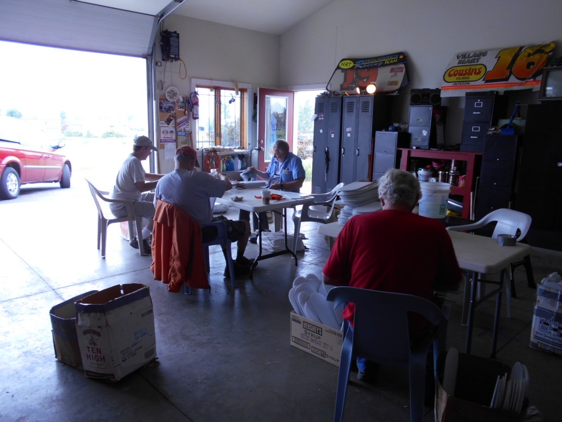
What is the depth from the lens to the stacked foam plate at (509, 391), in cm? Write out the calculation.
Edge pixels: (516, 361), (507, 411)
Physical size parallel to the image plane ≈ 20.3 cm
Size in pixels = √((516 - 507)² + (411 - 361)²) = 51 px
Focal length ≈ 420 px
Distance from the camera = focal length · physical size / size in pixels = 420 · 20.3 / 51 = 167.2 cm
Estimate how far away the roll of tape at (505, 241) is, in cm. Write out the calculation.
Edge pixels: (496, 239), (516, 241)
Physical size parallel to the image plane ≈ 12.7 cm
Size in pixels = √((516 - 496)² + (241 - 239)²) = 20 px
Distance from the camera = focal length · physical size / size in pixels = 420 · 12.7 / 20 = 266.7 cm
